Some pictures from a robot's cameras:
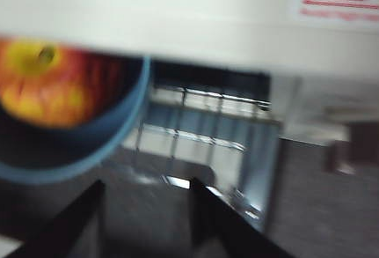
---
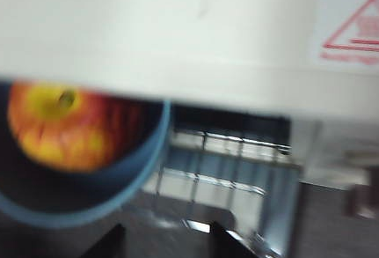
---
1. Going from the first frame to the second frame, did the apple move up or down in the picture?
Down
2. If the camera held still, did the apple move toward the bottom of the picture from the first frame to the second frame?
Yes
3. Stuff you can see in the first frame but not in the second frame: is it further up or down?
Down
